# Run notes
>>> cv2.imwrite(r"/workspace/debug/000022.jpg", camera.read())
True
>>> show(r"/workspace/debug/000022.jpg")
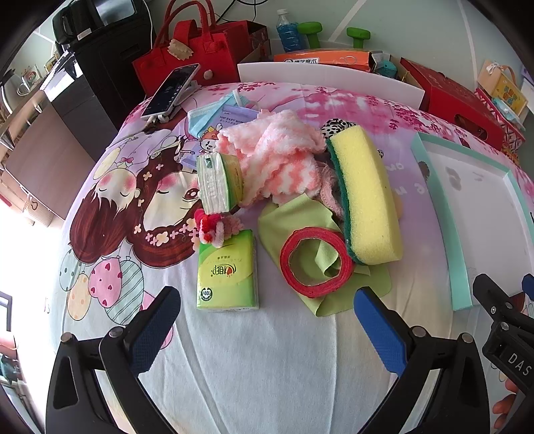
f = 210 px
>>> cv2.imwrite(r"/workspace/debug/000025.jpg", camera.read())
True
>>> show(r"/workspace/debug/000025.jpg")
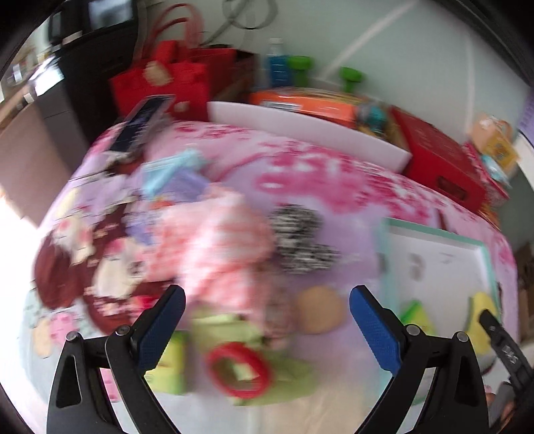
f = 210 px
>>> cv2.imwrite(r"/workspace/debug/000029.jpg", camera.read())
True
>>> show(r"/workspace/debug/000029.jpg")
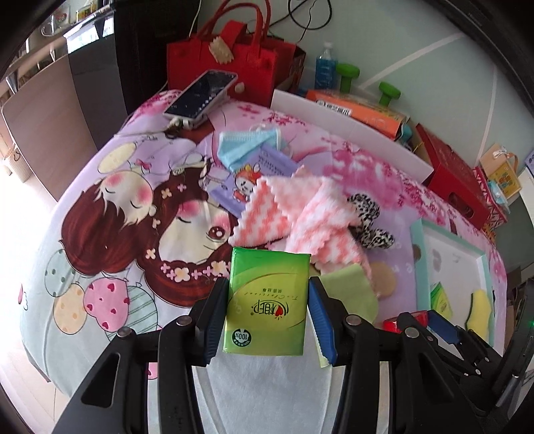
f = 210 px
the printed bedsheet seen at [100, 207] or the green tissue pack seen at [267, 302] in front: The green tissue pack
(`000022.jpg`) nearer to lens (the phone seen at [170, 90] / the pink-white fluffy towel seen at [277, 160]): The pink-white fluffy towel
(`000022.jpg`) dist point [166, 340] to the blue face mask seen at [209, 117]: 276 mm
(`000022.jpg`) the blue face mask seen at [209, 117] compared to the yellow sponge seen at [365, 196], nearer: The yellow sponge
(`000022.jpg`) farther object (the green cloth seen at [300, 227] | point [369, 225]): The green cloth seen at [300, 227]
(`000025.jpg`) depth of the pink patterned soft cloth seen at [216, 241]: 165 mm
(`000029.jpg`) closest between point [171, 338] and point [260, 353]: Point [171, 338]
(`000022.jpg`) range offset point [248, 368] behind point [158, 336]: 63 mm
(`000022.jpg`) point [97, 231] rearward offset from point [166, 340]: 57 mm
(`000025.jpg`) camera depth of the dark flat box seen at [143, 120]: 300 mm
